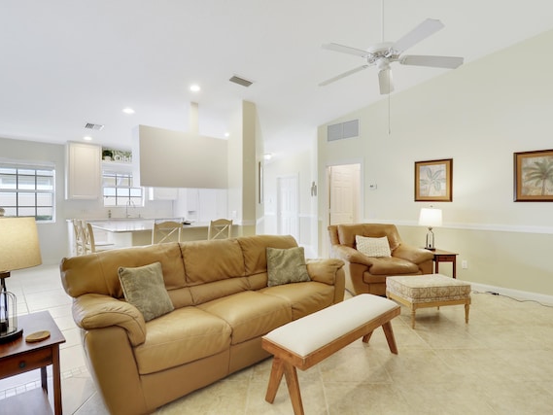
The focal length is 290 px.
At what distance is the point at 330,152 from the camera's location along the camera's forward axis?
5.86m

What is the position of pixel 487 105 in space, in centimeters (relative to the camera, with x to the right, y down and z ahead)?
(295, -143, 402)

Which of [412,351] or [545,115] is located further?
[545,115]

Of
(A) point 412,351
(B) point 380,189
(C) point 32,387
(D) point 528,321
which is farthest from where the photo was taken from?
(B) point 380,189

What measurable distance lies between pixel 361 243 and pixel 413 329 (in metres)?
1.46

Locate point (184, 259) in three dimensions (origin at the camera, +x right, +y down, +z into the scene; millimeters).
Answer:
(-813, 463, 2530)

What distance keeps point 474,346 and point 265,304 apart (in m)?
1.89

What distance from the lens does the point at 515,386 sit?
1.98 metres

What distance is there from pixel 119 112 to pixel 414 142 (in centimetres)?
479

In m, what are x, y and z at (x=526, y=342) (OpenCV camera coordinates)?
(2.24, 1.21, 2.58)

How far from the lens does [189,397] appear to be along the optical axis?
1.88 m

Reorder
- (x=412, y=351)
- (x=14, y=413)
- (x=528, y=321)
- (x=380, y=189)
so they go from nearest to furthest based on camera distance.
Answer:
(x=14, y=413) < (x=412, y=351) < (x=528, y=321) < (x=380, y=189)

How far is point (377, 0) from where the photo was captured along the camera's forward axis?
2699 mm

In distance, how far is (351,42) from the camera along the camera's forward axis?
3.31 metres

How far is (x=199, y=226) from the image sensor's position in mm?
4186

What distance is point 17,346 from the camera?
144 centimetres

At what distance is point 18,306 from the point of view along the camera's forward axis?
11.6 ft

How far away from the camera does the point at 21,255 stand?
4.97 feet

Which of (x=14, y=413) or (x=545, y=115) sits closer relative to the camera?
(x=14, y=413)

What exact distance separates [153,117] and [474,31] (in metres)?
4.70

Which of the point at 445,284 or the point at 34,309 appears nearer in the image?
the point at 445,284

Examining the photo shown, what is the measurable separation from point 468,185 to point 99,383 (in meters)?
4.79

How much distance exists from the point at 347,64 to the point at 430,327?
320 centimetres
